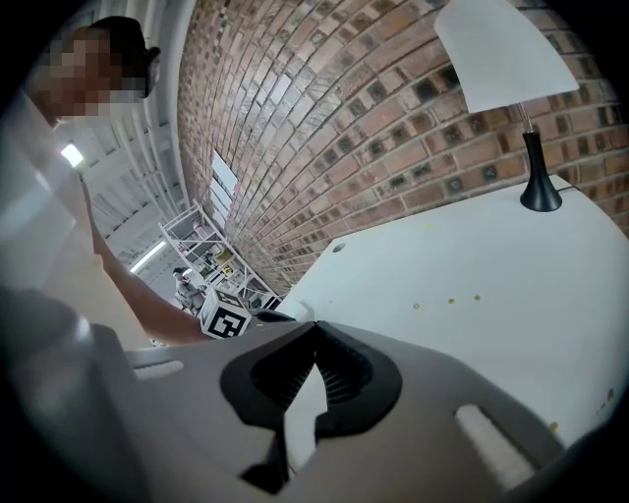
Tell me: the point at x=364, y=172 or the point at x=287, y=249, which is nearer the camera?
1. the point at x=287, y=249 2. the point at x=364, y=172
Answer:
2
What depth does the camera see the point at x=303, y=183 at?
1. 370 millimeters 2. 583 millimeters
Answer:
2
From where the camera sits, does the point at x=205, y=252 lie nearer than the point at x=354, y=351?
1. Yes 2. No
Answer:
2
